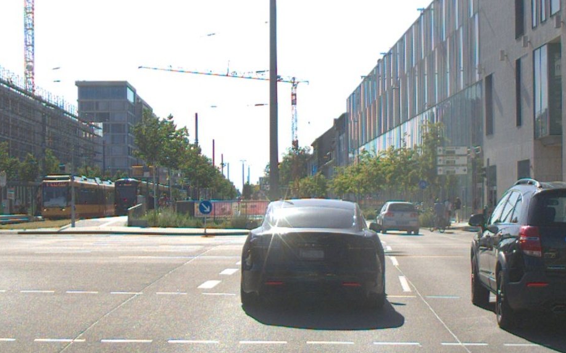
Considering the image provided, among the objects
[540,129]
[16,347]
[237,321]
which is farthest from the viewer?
[540,129]

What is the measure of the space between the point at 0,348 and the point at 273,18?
131 feet

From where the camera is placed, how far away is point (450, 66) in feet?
251

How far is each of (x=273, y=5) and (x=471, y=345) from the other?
3949 centimetres

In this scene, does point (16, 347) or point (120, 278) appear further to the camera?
point (120, 278)

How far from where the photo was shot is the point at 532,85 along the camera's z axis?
53.3m

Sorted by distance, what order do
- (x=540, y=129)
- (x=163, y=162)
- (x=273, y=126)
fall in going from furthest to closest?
(x=163, y=162), (x=540, y=129), (x=273, y=126)

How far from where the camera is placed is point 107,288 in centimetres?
1603

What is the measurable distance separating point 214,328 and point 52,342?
1.96 metres

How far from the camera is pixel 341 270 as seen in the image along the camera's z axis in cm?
1260

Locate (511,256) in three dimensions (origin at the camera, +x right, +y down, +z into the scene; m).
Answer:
(2.67, 0.89, 11.59)

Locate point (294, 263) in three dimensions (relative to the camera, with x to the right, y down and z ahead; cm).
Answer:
(15, 104, 1255)

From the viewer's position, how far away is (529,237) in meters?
11.0

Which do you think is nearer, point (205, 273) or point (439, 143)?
point (205, 273)

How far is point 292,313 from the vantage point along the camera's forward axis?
12939 millimetres

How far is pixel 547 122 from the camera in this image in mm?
50623

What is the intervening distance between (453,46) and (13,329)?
6679 centimetres

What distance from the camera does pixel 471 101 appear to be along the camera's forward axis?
228 feet

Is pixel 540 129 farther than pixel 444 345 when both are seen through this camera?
Yes

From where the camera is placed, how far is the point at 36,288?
16.1 metres

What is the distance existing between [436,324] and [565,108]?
37776 millimetres

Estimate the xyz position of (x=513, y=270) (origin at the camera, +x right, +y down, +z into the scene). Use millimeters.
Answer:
(2630, 1022, 11337)

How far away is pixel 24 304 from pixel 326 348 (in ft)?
18.1
